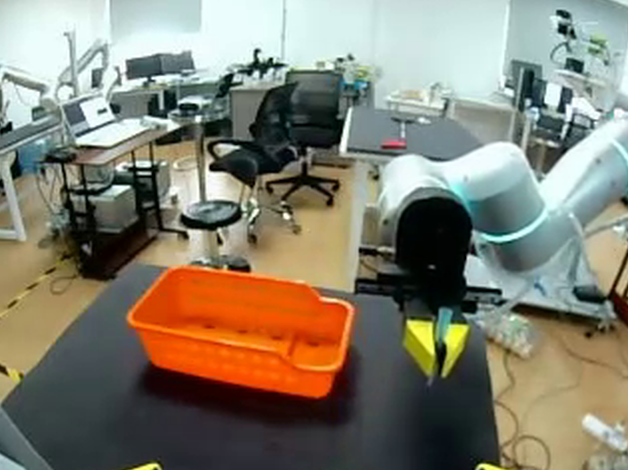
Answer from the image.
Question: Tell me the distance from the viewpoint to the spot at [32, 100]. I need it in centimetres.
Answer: 402.4

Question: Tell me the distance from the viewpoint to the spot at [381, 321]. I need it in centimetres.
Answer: 68.3

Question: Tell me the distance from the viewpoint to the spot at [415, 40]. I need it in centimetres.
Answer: 454.3

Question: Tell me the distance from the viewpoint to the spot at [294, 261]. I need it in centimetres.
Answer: 235.4

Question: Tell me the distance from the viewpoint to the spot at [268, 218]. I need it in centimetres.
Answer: 286.0

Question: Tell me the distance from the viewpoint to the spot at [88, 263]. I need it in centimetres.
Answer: 221.4

